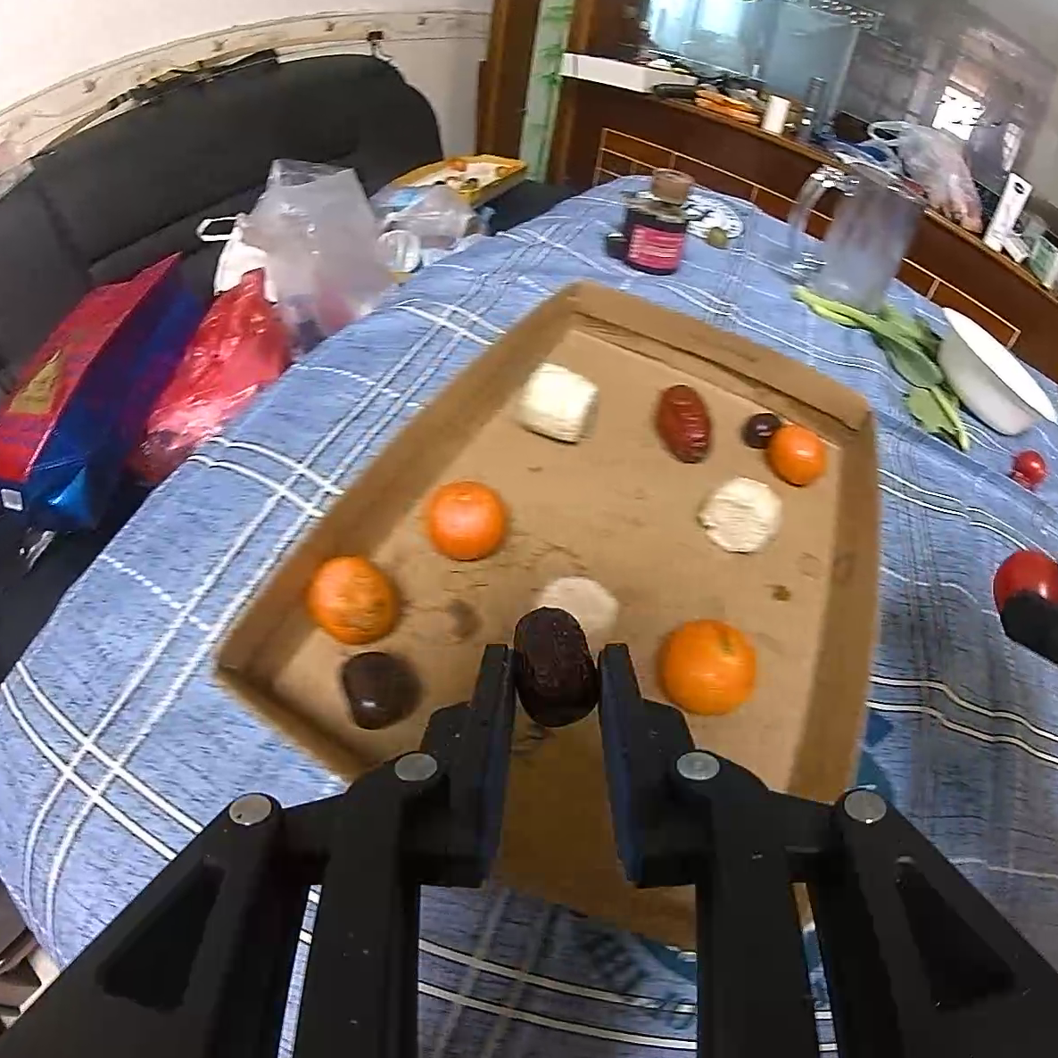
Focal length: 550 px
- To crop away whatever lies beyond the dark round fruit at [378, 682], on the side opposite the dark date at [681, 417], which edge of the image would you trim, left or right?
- Left.
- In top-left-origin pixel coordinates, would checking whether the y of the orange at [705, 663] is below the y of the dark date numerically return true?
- No.
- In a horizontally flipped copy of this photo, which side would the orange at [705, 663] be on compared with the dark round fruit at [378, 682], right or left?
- Left.
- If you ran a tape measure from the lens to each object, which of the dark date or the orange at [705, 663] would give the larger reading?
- The dark date.
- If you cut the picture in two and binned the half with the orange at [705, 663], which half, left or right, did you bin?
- Right.
